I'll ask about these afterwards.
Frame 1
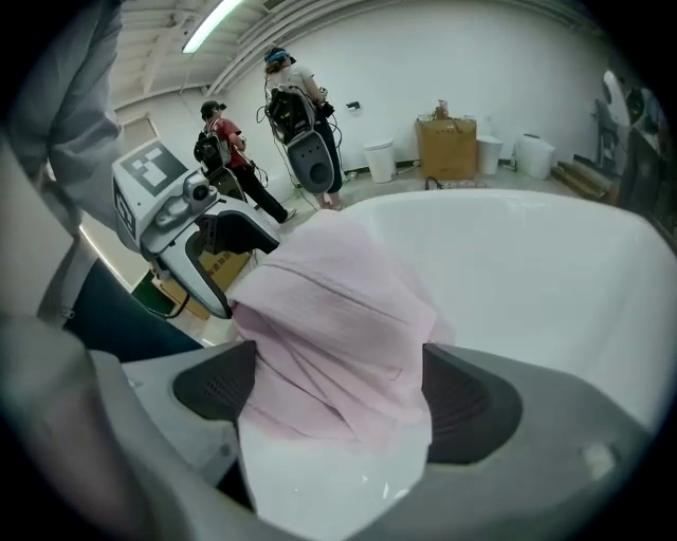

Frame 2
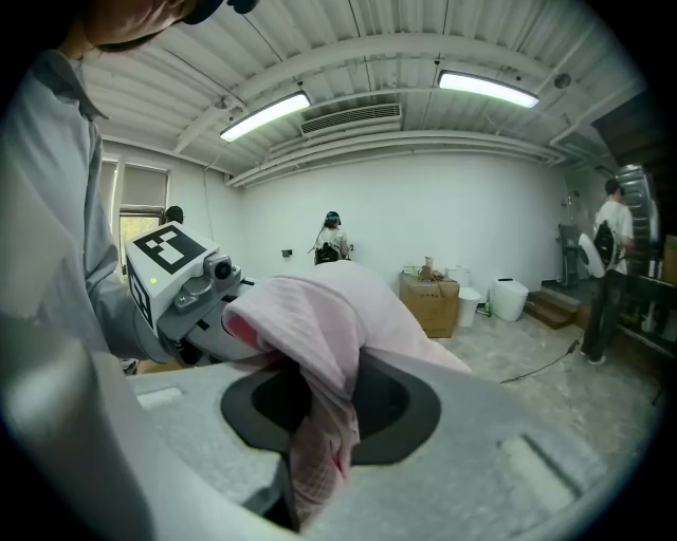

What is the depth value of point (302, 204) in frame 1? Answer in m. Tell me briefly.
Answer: Point (302, 204) in frame 1 sits about 2.41 meters away.
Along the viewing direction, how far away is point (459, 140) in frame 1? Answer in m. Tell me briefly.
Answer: 1.08 meters or so.
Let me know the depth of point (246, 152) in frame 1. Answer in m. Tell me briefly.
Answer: It's about 2.76 meters away.
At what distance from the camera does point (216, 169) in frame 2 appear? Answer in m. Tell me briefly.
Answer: 2.36 meters or so.
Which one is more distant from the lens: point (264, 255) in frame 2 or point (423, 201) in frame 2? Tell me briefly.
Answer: I'd go with point (264, 255) in frame 2.
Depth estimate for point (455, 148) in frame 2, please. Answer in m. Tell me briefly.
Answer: Approximately 1.71 meters.
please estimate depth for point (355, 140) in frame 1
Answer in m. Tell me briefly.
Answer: Roughly 2.09 meters.
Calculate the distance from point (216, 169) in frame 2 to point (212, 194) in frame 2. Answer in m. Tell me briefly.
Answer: Just about 0.55 meters.
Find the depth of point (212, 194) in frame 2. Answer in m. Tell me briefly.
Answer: 2.36 meters, roughly.
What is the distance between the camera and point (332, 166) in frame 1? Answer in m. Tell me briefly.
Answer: 1.10 meters, roughly.
